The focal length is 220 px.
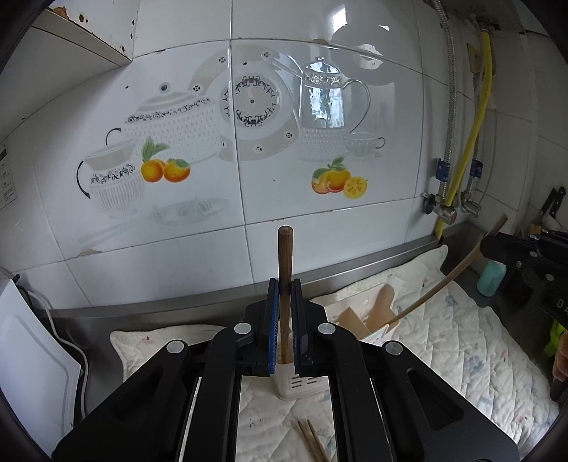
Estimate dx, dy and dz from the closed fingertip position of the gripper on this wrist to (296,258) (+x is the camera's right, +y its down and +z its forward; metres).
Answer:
(0.017, 0.013, 0.229)

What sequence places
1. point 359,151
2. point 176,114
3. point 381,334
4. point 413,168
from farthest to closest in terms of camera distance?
point 413,168
point 359,151
point 381,334
point 176,114

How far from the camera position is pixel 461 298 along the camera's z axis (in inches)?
15.61

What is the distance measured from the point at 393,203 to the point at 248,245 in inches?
10.69

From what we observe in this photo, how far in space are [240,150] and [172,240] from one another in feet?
0.51

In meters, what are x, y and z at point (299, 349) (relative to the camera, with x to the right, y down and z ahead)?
(0.004, 0.041, 0.067)

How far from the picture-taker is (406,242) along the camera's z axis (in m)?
0.44

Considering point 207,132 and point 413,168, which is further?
point 413,168

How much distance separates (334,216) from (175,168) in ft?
0.80

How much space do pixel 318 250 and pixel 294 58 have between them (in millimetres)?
296

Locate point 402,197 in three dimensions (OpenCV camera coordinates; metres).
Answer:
(0.223, -0.061, 0.375)

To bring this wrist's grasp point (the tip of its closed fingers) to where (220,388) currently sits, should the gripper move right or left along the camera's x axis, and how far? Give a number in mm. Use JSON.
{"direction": "left", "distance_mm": 17}

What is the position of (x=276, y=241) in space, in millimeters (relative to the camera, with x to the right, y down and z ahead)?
(-15, 17, 331)

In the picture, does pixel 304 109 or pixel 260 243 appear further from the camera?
pixel 260 243

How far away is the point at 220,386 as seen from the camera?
46 millimetres

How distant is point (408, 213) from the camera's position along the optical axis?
1.314 ft

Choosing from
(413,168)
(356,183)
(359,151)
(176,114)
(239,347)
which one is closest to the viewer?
(239,347)

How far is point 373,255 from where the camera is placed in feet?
1.35

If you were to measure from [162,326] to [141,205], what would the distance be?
0.679 ft

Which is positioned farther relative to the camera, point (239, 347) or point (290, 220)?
point (290, 220)

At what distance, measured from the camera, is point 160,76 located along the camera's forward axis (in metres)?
0.18

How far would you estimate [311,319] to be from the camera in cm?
8.2

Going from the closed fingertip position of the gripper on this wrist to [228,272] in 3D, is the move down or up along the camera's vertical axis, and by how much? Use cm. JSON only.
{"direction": "down", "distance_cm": 3.3}

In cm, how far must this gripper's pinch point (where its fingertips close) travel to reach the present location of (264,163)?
18.7

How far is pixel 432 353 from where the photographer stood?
298 millimetres

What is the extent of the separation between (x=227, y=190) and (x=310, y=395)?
0.33 m

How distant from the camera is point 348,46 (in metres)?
0.22
